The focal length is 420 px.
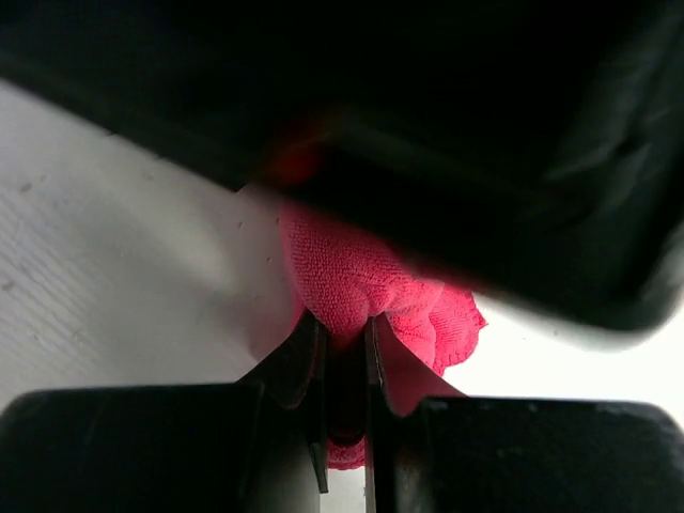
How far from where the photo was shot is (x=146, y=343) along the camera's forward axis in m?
0.154

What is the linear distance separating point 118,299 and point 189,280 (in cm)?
2.5

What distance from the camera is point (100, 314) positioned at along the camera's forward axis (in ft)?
0.479

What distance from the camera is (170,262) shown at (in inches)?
6.04

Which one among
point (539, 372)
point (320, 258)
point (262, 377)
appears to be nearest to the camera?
point (262, 377)

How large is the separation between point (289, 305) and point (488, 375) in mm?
130

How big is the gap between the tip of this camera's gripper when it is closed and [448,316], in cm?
4.9

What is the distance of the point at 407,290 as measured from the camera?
126mm

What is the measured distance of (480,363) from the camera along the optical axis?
0.233 m

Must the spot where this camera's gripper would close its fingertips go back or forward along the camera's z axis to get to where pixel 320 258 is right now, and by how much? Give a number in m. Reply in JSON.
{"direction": "back", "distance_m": 0.035}

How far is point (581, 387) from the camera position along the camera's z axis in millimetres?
280

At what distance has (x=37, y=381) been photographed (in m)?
0.140

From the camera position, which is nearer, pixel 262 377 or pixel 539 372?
pixel 262 377

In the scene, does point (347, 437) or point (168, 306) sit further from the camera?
point (168, 306)

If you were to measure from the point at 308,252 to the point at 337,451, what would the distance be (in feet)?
0.191

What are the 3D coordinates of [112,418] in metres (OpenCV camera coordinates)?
(-0.019, 0.012, 0.032)

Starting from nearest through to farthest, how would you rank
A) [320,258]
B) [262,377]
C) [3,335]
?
1. [262,377]
2. [320,258]
3. [3,335]

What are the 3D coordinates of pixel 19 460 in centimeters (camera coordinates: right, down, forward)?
(-2.4, 1.4, 3.0)

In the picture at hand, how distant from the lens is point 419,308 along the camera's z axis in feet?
0.467

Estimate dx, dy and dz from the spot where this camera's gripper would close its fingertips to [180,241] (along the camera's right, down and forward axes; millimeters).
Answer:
(-61, -26, 4)

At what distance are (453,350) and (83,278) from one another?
0.146 m

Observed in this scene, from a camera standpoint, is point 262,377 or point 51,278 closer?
point 262,377

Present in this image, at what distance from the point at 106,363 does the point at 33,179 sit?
0.218 ft

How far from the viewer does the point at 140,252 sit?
0.148m

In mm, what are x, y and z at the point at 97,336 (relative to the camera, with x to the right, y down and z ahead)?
(-89, 26, 146)

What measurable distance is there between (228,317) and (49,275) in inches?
2.41

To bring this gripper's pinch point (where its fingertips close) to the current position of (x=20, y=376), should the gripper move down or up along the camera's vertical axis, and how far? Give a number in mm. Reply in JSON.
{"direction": "down", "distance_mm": 20}
